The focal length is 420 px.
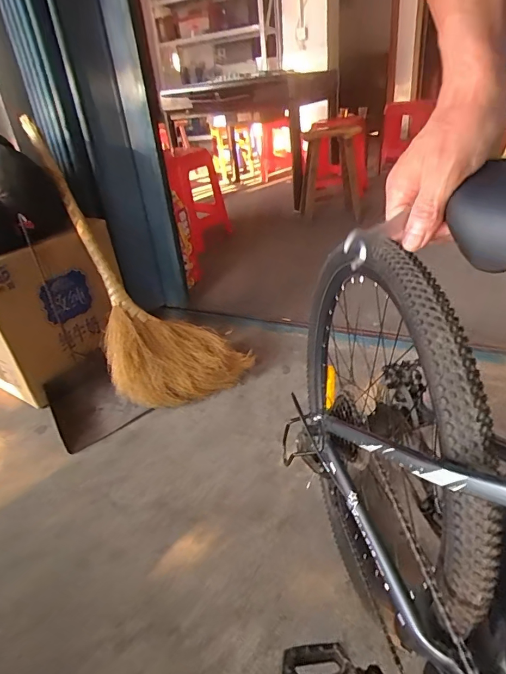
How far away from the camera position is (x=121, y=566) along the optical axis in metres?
0.837

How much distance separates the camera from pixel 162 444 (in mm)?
1097

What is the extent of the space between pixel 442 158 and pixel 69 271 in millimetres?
1185

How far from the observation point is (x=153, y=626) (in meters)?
0.737

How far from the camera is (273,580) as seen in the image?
2.543ft

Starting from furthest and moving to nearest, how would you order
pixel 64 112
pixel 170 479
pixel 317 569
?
pixel 64 112 → pixel 170 479 → pixel 317 569

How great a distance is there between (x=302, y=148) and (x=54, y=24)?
152.9cm

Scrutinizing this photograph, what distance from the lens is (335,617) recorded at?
70.8 cm

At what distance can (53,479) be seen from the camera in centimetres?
102.8

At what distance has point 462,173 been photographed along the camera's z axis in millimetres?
289

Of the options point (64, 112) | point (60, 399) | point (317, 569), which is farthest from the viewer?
point (64, 112)

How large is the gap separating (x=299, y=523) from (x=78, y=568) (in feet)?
1.481

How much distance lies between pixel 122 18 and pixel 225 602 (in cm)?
155.5

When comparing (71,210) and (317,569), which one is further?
(71,210)

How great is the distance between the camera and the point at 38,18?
131.6 cm

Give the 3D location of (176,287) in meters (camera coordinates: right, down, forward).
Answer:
(-0.300, -0.192, 1.645)

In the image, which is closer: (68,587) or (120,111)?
(68,587)

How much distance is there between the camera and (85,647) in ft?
2.362

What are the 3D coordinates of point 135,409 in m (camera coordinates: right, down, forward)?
(-0.333, 0.206, 1.199)

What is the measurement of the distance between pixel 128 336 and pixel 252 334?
1.528 feet

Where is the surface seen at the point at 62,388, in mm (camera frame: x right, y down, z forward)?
(-555, 150, 1227)

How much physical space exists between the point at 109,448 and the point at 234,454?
0.336 meters

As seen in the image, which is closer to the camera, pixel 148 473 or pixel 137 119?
pixel 148 473
